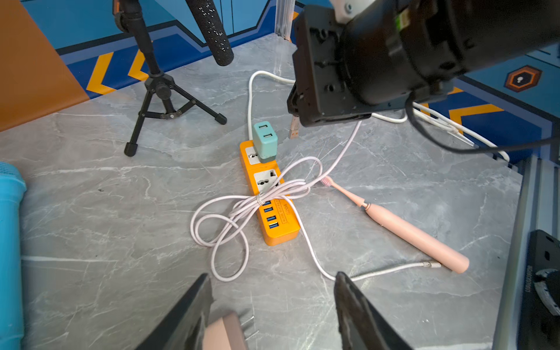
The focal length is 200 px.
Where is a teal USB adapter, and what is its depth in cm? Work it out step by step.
Pixel: (265, 141)
Edge pixels: (260, 122), (270, 160)
Apparent span = sqrt((270 - 260)^2 + (160 - 122)^2) = 39 px
Real span: about 5.5 cm
Depth = focal length * real span / apparent span = 200 * 5.5 / 39 = 28.2 cm
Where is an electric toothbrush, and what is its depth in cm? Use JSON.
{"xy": [394, 224], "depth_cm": 28.7}
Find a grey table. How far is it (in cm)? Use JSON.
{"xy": [90, 212], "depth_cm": 27.1}
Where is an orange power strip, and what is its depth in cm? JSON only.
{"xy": [277, 233], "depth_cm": 25.0}
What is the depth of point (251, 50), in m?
0.562
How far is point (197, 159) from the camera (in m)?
0.338
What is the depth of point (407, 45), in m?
0.095
